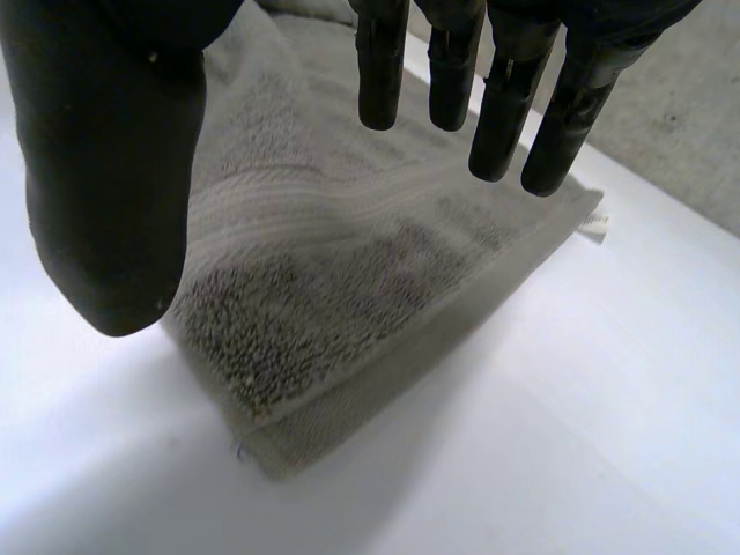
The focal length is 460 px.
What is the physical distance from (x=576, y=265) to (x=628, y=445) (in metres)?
0.140

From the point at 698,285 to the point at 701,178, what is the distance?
0.929 feet

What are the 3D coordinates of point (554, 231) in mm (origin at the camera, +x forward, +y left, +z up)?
(318, -132, 29)

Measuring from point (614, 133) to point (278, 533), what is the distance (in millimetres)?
668

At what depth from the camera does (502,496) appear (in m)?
0.149

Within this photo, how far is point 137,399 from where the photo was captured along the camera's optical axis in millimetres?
130

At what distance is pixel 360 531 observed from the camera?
4.90 inches

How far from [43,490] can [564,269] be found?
0.281m

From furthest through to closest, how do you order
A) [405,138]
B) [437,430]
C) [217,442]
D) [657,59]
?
[657,59]
[405,138]
[437,430]
[217,442]

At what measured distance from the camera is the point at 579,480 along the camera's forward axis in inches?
6.59

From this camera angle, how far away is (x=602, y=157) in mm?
611

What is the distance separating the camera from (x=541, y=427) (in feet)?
0.591

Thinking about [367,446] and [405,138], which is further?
[405,138]

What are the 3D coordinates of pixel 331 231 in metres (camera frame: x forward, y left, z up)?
(0.216, 0.016, 0.020)

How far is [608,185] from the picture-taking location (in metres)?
0.502

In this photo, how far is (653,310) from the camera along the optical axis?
11.81 inches

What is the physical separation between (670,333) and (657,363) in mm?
47

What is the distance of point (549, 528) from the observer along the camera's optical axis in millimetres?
147

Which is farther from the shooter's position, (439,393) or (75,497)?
(439,393)

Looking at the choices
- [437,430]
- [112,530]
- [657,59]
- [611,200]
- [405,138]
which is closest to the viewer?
[112,530]

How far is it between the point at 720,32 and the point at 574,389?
1.824 ft

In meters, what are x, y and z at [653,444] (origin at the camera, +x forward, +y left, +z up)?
(0.199, -0.127, -0.075)

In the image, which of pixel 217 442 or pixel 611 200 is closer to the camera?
pixel 217 442
